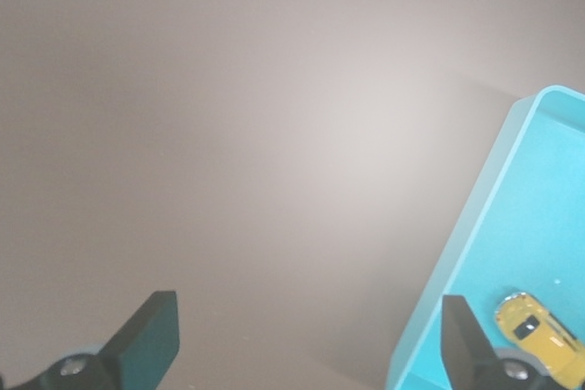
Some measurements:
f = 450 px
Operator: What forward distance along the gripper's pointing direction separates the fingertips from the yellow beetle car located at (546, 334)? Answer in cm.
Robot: 22.1 centimeters.
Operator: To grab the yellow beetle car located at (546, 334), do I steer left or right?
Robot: Right.
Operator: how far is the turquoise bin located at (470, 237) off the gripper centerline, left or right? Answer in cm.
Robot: 10.7 centimeters right.
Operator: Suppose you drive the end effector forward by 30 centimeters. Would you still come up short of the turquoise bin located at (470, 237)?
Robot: No.
